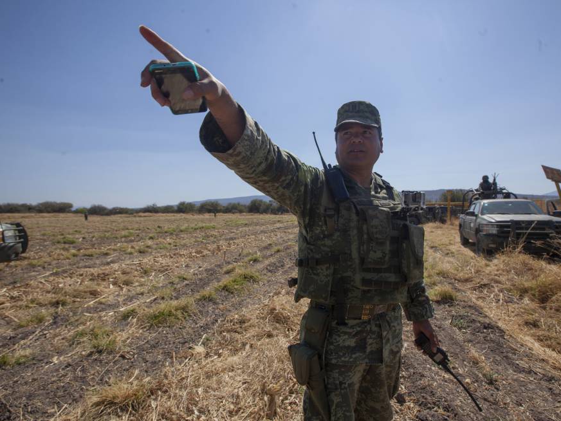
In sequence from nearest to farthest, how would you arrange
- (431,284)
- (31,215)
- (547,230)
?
(431,284)
(547,230)
(31,215)

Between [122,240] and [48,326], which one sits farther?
[122,240]

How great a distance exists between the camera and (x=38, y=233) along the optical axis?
55.5 feet

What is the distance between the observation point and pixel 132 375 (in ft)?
10.3

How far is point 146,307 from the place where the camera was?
16.9ft

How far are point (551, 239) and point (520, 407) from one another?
626 centimetres

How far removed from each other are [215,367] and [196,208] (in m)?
49.8

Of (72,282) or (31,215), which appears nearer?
(72,282)

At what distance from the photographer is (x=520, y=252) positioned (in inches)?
271

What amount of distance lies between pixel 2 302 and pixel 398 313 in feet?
21.8

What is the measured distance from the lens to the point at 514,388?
9.10 ft

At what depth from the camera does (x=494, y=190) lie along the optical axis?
12221 millimetres

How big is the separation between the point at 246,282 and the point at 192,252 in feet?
13.2

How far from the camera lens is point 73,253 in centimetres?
996

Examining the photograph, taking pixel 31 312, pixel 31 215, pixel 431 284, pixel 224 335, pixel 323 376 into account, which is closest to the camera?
pixel 323 376

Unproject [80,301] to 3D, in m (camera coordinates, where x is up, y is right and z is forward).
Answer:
(-1.64, -3.58, 5.50)

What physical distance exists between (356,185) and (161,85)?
45.8 inches

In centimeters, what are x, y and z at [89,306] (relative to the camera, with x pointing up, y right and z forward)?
(-166, -329, 528)

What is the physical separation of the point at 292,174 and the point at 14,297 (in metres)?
6.71

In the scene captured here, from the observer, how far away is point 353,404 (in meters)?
1.54

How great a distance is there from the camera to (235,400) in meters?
2.67

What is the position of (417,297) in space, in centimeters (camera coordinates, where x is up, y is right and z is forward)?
(-59, 94, 199)

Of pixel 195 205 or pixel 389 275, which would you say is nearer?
pixel 389 275
